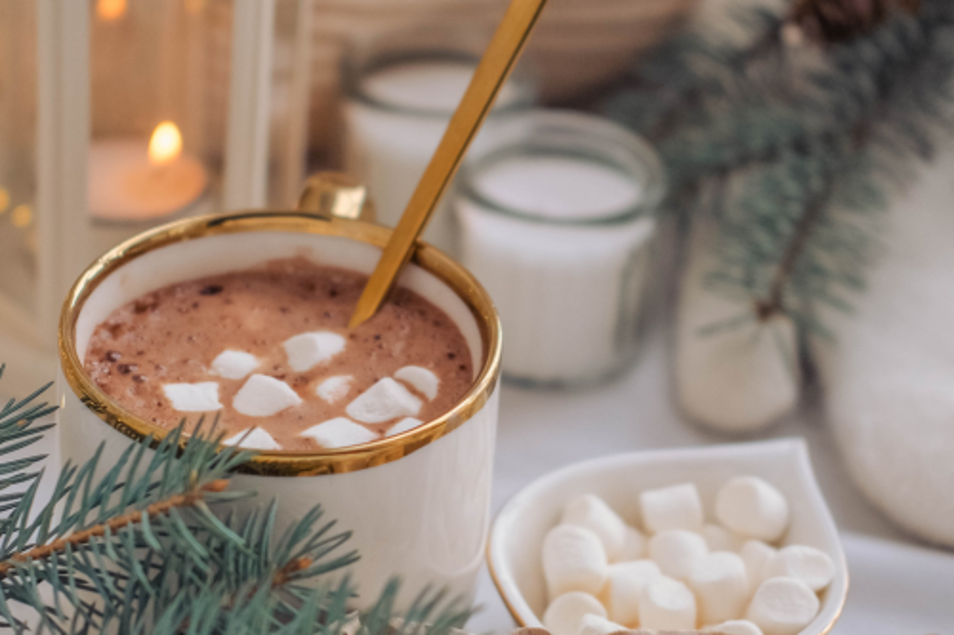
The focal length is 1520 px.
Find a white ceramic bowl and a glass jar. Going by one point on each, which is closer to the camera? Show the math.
White ceramic bowl: at (659, 473), depth ≈ 36.7 cm
Glass jar: at (563, 241), depth ≈ 44.4 cm
Comparison: 36.7 < 44.4
Closer to the camera: white ceramic bowl
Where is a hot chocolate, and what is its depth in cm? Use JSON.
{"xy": [283, 357], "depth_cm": 32.2}
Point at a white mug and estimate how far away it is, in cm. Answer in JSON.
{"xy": [352, 483], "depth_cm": 28.4}
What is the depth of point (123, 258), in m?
0.32
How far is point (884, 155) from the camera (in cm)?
48.5
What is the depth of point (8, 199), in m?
0.40
